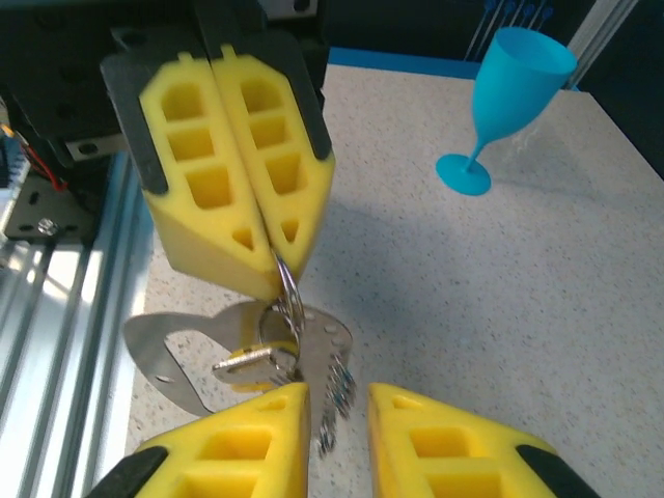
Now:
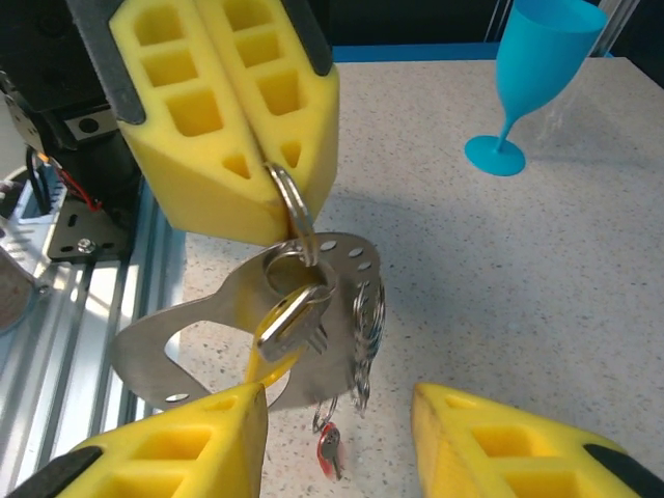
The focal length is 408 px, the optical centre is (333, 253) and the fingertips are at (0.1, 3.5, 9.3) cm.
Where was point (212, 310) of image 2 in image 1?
[204, 326]
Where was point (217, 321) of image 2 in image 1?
[206, 333]
